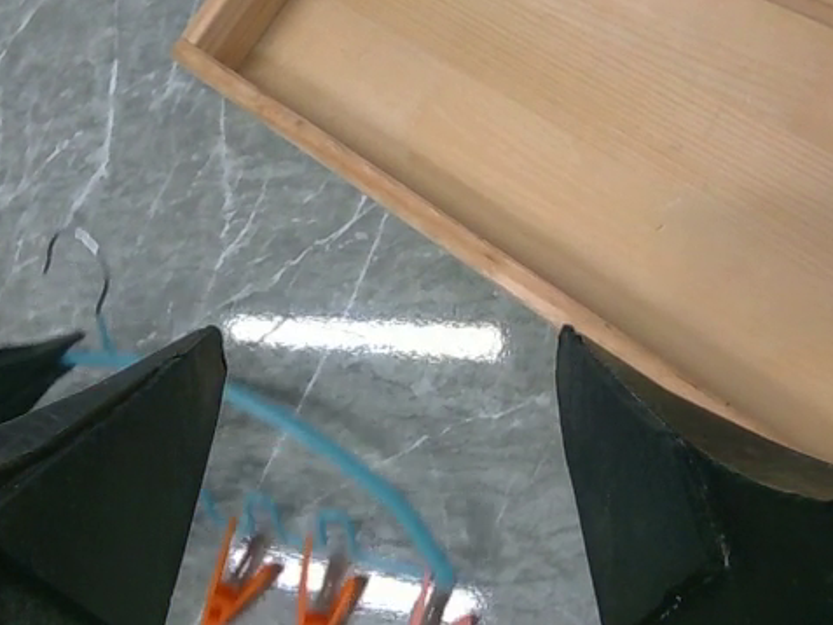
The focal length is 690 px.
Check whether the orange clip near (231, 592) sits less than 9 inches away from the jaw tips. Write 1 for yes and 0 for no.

0

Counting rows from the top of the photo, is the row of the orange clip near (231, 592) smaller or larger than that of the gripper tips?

larger

